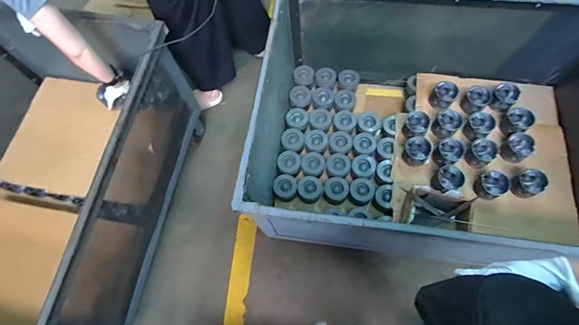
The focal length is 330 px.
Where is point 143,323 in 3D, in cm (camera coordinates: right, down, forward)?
(-55.5, 61.1, 126.7)

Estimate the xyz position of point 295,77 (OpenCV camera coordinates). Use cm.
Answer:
(2.4, -35.9, 140.8)

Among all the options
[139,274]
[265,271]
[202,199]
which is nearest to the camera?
[139,274]

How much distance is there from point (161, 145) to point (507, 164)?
4.061 feet

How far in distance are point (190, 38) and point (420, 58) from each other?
109.4cm

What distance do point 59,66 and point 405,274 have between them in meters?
1.74

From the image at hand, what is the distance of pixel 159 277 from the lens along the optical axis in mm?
1316

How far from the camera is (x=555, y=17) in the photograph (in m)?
1.14

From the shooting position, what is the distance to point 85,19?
107.7cm

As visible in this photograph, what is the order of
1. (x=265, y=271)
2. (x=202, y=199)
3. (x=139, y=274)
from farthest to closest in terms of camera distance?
(x=202, y=199) > (x=265, y=271) > (x=139, y=274)

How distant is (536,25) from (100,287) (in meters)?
1.74

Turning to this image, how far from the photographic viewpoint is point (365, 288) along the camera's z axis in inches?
54.40

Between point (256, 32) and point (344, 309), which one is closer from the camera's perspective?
point (344, 309)

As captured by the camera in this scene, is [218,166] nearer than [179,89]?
No

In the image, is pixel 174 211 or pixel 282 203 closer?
pixel 282 203

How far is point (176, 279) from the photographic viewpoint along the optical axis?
4.445 feet

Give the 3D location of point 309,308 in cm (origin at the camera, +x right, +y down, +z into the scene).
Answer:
(7.9, 57.0, 130.5)

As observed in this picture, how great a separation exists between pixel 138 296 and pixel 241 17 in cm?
118.7

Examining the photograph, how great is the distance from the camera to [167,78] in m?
1.16

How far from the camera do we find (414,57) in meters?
1.64

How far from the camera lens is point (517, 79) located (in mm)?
1442

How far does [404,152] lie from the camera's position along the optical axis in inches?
46.80

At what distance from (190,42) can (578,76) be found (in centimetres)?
146.4
